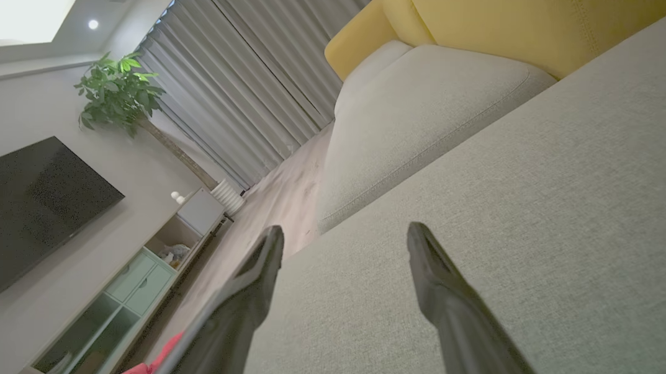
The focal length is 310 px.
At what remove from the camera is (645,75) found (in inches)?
10.85

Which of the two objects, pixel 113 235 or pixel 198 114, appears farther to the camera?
pixel 198 114

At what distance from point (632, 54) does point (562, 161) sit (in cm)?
18.2

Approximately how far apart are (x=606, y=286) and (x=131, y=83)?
3771 mm

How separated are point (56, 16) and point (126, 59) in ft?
2.024

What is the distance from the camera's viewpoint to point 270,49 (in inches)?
141.26

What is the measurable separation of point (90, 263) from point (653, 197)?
295.6 cm

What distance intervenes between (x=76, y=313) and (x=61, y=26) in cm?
271.5

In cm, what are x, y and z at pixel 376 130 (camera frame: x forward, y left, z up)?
(78.0, -10.9, 14.0)

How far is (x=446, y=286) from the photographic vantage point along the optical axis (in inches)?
3.13

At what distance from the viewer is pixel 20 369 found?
1476mm

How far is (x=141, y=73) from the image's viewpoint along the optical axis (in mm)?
3449

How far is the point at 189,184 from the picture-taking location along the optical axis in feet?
11.606

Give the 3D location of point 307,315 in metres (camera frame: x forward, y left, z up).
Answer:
(0.341, 0.029, -0.147)

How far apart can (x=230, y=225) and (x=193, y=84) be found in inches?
72.09

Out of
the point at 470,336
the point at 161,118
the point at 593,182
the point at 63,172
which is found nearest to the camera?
the point at 470,336

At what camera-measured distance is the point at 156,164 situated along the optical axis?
3353mm

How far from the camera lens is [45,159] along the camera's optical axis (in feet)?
7.815

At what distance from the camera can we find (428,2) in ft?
3.818

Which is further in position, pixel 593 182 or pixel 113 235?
pixel 113 235

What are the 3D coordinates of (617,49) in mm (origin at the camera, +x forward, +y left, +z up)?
(360, -343, 167)

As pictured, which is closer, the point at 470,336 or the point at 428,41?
the point at 470,336

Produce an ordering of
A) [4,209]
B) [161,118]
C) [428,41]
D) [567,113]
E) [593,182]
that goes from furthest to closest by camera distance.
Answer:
[161,118] > [4,209] > [428,41] > [567,113] > [593,182]
